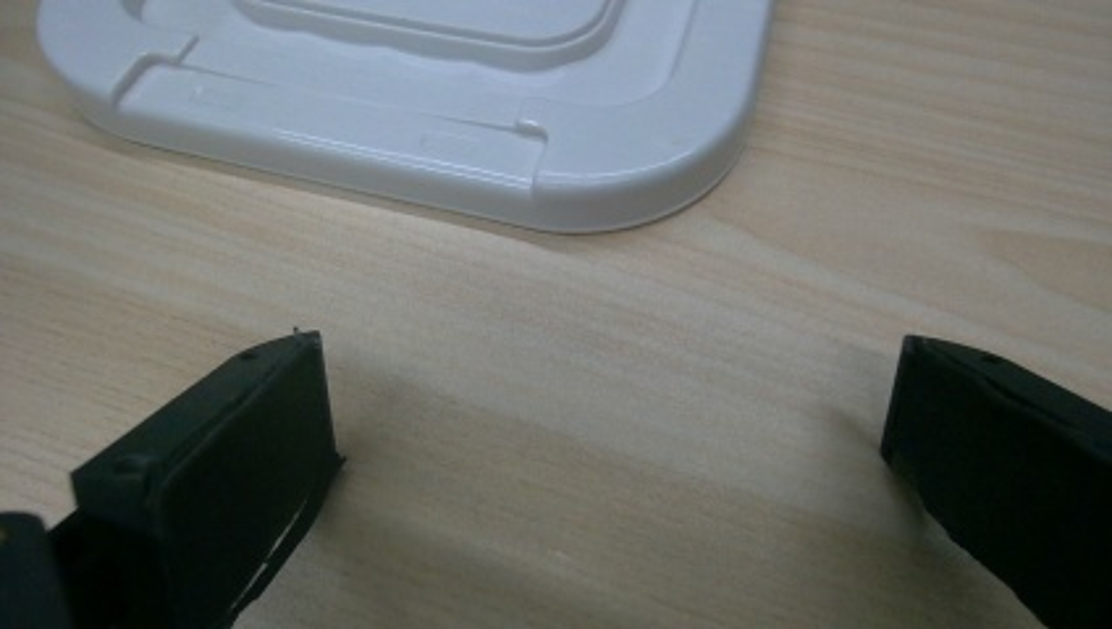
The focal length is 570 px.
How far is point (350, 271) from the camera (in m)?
0.11
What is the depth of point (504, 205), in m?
0.11
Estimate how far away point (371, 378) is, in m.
0.10
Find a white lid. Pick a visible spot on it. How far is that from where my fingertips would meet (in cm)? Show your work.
Where the fingertips would meet: pixel (600, 347), depth ~ 11.2 cm
White lid: pixel (541, 114), depth ~ 11.6 cm
Forward = object depth - fingertip depth = 11.6 - 11.2 = 0.4 cm
Right of the fingertips ~ -1.2 cm
Down from the fingertips ~ -4.7 cm
Distance = sqrt(forward**2 + right**2 + down**2) = sqrt(0.4**2 + (-1.2)**2 + (-4.7)**2) = 4.9 cm
